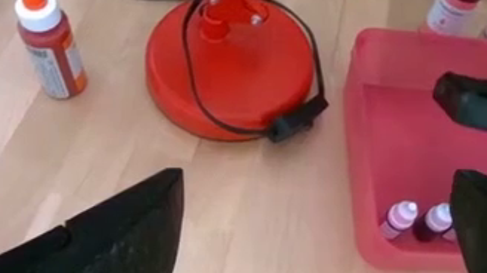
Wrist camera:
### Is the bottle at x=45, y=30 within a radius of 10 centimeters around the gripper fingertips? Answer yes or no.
No.

